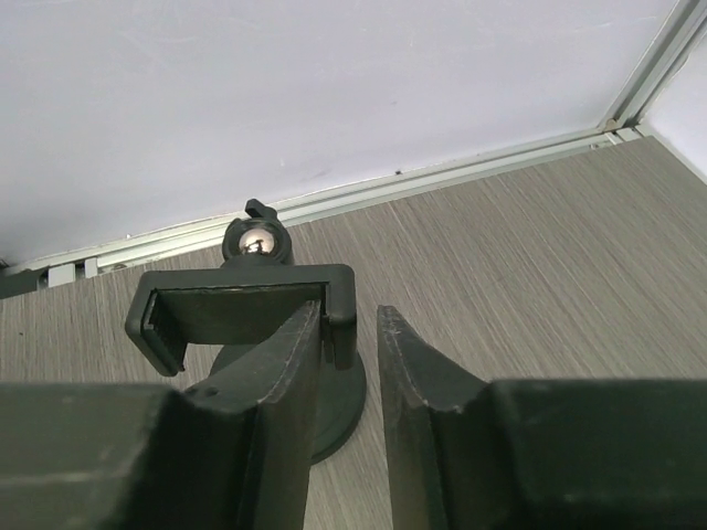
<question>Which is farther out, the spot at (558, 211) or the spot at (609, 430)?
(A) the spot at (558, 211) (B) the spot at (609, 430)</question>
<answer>A</answer>
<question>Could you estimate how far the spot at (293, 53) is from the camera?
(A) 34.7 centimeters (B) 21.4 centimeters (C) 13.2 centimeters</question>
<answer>A</answer>
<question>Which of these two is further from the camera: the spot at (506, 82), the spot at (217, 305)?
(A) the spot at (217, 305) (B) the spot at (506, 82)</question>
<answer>B</answer>
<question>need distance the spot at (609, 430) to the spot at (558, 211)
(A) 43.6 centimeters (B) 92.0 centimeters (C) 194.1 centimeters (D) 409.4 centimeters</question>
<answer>A</answer>
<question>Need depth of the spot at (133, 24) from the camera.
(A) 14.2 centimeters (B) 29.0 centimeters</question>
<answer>B</answer>
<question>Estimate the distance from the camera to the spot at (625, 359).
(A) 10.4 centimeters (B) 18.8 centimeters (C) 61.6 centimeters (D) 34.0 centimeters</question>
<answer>D</answer>
